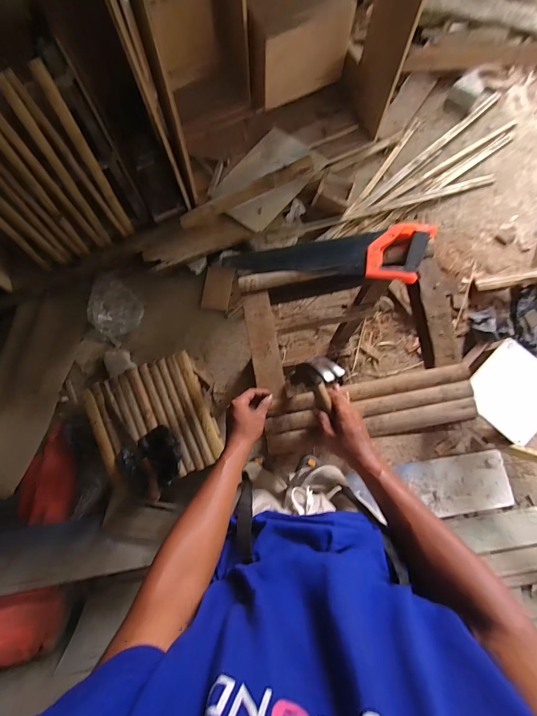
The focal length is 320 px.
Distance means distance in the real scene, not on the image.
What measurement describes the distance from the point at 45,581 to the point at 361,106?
238.3 centimetres

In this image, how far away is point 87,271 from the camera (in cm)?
143.5

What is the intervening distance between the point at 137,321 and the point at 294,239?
2.689 ft

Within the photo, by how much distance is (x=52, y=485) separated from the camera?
1254 mm

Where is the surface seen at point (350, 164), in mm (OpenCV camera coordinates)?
(369, -890, 1652)

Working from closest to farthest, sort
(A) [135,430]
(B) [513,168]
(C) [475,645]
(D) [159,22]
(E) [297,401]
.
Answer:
(C) [475,645], (E) [297,401], (A) [135,430], (D) [159,22], (B) [513,168]

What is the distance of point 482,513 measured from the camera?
4.210 feet

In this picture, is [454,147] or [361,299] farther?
[454,147]

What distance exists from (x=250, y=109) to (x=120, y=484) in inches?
68.69

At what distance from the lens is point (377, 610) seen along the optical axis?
0.897 ft

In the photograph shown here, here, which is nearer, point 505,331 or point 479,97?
point 505,331

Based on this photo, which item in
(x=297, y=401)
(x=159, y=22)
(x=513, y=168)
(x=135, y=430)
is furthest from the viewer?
(x=513, y=168)

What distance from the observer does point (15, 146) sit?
102.1 centimetres

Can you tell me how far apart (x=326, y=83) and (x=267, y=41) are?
312 mm

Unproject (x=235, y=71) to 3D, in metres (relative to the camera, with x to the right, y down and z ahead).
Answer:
(-0.157, -1.235, 1.532)

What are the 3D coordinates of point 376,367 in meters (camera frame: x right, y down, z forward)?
(0.453, 0.053, 1.436)

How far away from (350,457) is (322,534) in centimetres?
15.9

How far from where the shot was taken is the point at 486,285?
4.905ft

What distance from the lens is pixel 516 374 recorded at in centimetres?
124.7

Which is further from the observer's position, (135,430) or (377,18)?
(377,18)

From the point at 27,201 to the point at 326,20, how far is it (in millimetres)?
1390

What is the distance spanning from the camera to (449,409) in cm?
65.6

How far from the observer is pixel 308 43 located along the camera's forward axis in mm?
1514
